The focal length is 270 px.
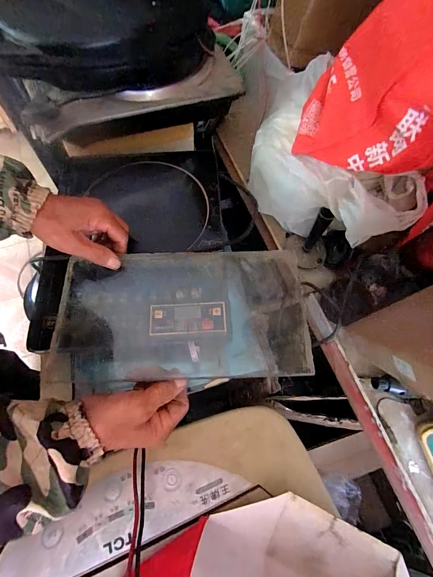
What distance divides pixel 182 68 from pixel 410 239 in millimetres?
529

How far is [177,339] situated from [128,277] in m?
0.116

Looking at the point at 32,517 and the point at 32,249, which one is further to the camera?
the point at 32,249

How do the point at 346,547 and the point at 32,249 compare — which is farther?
the point at 32,249

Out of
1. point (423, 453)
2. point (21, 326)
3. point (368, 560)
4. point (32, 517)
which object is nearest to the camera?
point (32, 517)

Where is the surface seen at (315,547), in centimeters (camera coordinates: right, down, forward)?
(11.0, 28.8, 30.3)

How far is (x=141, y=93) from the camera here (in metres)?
0.481

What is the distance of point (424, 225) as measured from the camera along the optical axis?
43.2 cm

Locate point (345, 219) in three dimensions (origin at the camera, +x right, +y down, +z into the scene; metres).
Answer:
(0.200, -0.108, 0.421)

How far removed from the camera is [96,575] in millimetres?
293

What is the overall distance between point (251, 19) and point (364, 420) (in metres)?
0.913

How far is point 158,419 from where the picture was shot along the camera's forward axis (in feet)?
1.000

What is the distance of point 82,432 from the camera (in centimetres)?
26.5

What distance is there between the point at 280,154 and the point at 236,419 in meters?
0.412

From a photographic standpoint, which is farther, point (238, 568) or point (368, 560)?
point (368, 560)

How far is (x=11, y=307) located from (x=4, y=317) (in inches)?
2.18

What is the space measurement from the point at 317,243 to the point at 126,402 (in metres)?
0.442

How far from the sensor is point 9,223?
313mm

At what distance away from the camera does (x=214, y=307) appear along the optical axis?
355 millimetres

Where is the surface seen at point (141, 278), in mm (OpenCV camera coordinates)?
(-106, -13, 384)

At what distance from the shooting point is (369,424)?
0.442 metres

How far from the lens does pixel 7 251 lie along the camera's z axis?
141.9 cm

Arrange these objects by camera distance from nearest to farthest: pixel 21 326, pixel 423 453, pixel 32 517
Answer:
1. pixel 32 517
2. pixel 423 453
3. pixel 21 326
